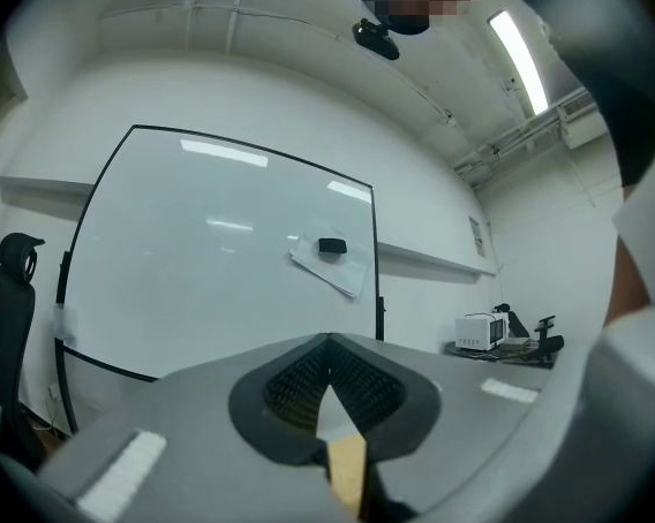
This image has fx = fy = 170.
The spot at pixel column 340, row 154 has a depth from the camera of 1.120 m.
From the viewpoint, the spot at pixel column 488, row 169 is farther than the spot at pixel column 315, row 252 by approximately 1.555 m.
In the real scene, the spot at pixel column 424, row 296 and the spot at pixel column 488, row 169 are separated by 3.002 m, point to point.
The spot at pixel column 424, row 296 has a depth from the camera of 1.358 m.
